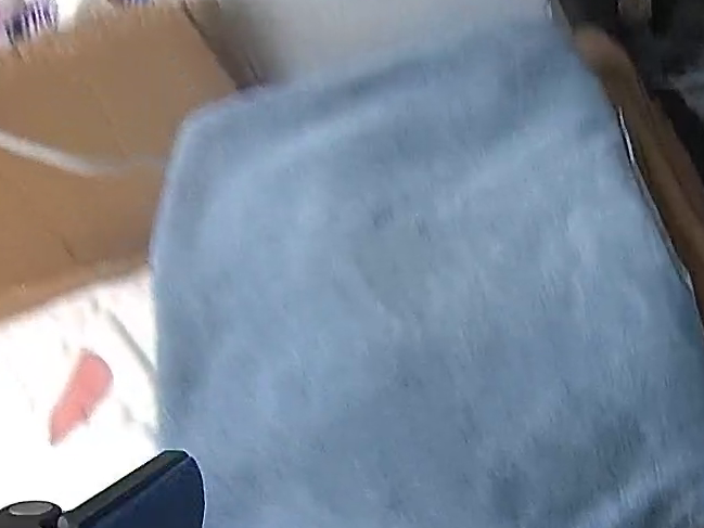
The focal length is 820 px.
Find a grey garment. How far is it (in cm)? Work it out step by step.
Position in the image: (438, 390)
Edge pixels: (160, 428), (687, 288)
Span in pixels = sqrt((687 - 160)**2 + (428 - 288)**2) = 545 px
Real span ~ 24.5 cm
Distance = focal length * real span / span in pixels = 820 * 24.5 / 545 = 36.9 cm
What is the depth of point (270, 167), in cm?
40.7
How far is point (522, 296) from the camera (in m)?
0.350
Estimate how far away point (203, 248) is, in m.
0.393
